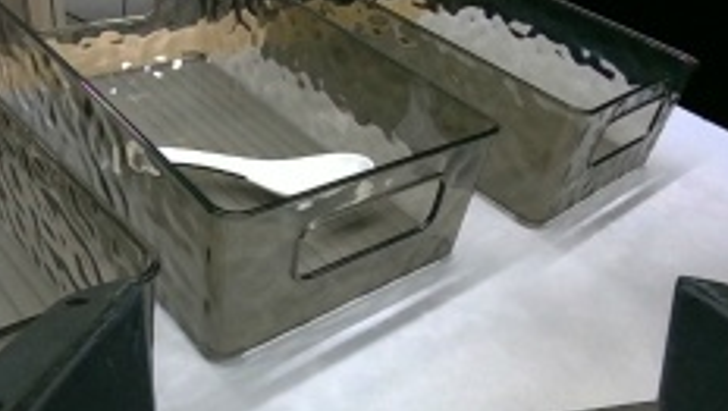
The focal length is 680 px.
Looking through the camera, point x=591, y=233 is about 0.404 m away.
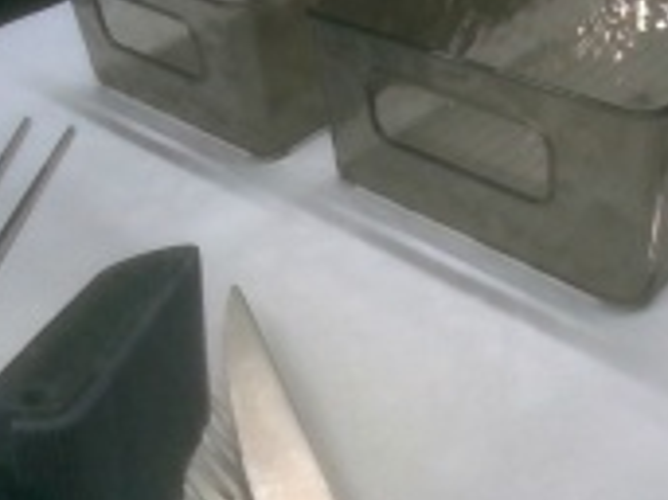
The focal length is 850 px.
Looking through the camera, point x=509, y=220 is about 0.299 m away.
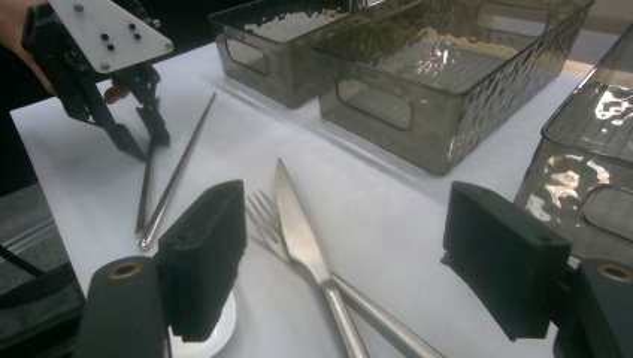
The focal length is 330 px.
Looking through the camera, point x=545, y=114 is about 0.323 m away.
